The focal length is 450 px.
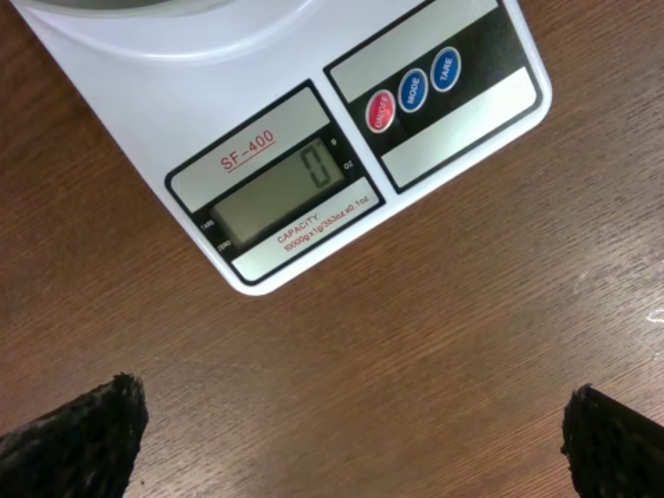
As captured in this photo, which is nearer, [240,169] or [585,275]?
[240,169]

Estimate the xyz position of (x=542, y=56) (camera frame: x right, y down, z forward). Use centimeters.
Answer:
(8.9, -8.1, 18.2)

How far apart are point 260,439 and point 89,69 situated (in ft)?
0.584

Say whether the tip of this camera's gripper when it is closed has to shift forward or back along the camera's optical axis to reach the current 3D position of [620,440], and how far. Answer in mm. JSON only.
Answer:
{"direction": "back", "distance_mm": 18}

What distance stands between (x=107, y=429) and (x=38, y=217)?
14.8 centimetres

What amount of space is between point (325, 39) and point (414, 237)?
3.53 inches

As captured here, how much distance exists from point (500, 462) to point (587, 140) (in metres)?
0.166

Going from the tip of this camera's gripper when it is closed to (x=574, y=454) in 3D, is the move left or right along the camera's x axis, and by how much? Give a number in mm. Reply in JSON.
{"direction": "right", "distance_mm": 47}

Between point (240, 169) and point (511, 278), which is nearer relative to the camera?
point (240, 169)

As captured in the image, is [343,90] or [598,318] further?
[598,318]

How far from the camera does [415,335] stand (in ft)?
0.696

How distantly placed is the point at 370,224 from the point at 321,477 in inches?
5.42

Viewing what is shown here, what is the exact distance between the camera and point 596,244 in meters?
0.200

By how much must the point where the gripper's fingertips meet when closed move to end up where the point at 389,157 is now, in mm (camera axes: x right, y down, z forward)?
(17, -70, 82)

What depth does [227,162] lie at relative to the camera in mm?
174

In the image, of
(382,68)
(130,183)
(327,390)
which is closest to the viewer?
(382,68)

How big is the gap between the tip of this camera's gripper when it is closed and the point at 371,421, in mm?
139

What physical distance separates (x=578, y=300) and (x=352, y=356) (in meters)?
0.112

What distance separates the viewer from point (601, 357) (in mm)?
213

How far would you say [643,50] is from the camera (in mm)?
180

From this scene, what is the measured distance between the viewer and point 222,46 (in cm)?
15.2

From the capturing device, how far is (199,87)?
0.544ft

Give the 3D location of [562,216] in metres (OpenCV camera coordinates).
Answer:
(0.105, -0.015, 0.197)

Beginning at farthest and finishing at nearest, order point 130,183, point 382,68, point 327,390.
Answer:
point 327,390 → point 130,183 → point 382,68

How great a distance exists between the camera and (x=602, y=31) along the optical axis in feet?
0.587

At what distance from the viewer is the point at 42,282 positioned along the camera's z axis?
0.688 feet

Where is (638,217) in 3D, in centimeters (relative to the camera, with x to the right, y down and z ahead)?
(14.1, -1.4, 19.6)
